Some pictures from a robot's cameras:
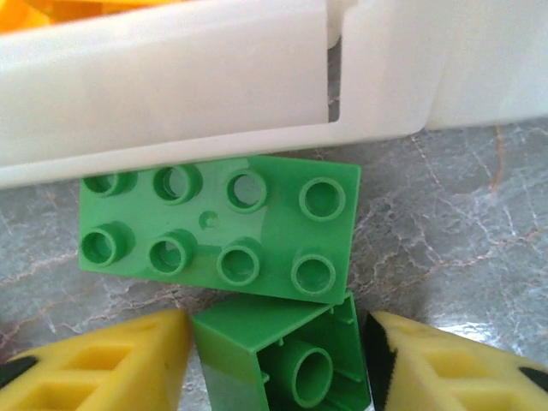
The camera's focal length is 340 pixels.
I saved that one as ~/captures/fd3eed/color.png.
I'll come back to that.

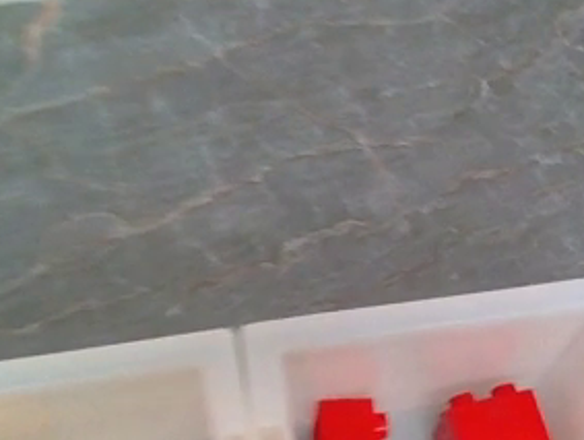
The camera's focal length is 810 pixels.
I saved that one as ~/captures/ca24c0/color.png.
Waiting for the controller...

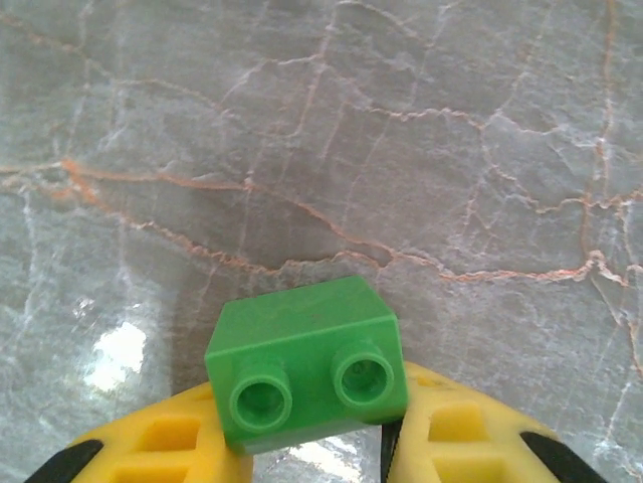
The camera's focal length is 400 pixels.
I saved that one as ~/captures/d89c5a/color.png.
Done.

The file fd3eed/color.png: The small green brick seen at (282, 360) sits 7.6 centimeters from the camera.
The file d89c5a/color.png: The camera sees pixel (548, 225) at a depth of 9.8 centimeters.
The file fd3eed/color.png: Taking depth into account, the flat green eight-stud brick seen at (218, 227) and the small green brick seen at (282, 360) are 3.3 centimeters apart.
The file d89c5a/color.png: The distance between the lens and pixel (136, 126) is 8.2 centimeters.
